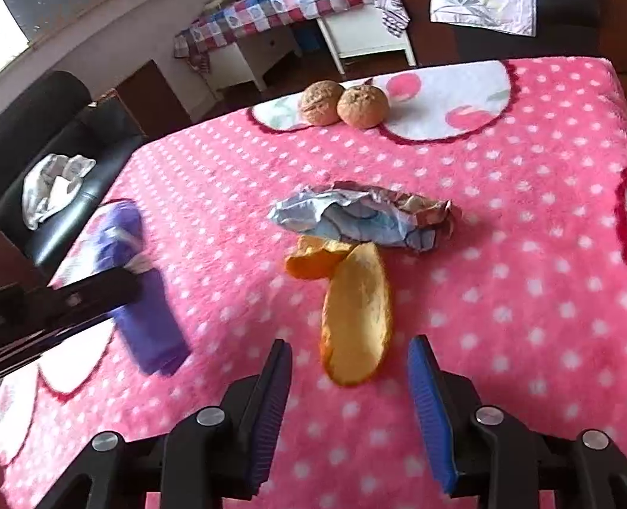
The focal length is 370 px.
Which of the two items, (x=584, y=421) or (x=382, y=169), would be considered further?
(x=382, y=169)

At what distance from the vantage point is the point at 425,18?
1.161 metres

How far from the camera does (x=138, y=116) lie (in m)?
1.069

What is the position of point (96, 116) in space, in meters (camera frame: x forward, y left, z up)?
(1.137, 0.827, 0.510)

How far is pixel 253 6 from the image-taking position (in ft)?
4.807

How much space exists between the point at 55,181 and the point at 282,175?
127.1 centimetres

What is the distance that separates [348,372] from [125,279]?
0.115 m

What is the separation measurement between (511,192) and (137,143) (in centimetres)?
119.8

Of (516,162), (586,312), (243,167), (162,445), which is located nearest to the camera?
(162,445)

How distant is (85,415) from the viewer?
206 mm

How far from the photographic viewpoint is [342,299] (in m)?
0.161

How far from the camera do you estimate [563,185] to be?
0.517ft

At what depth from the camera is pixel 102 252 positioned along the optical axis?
17.5 centimetres

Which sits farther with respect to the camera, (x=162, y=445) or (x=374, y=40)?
(x=374, y=40)

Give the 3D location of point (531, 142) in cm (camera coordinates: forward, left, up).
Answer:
(18.6, -13.0, 6.8)

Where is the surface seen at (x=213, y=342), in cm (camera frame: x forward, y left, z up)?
(20.4, 5.8, -5.0)

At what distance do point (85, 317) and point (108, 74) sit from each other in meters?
1.952

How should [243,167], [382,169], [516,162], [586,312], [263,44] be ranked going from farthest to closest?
[263,44]
[243,167]
[382,169]
[516,162]
[586,312]

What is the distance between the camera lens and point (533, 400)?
4.31 inches

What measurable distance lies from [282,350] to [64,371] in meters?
0.249

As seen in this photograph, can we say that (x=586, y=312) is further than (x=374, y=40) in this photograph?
No

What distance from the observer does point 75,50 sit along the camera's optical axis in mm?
1338

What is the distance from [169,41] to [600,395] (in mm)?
2313
